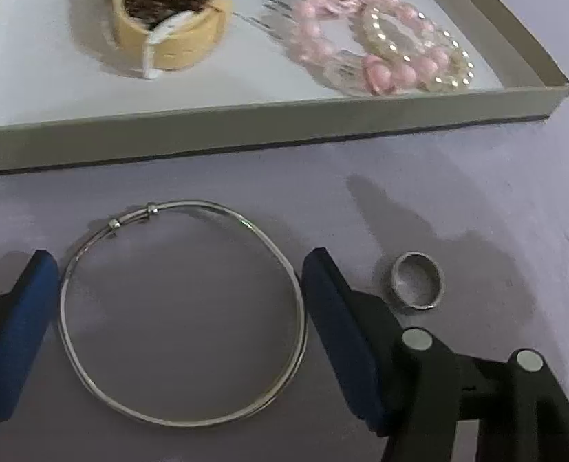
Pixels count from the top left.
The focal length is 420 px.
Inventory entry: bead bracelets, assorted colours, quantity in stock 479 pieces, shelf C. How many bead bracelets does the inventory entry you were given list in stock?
The entry lists 479 pieces in stock.
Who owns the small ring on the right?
I can't tell from the photo who owns the small ring.
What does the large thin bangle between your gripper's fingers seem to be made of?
Silver-coloured metal
Hey, which is nearer the camera, the desk at (526,254) or the shallow grey tray at (486,5)?
desk
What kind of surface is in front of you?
It is a plain, smooth surface with a greyish-purple colour.
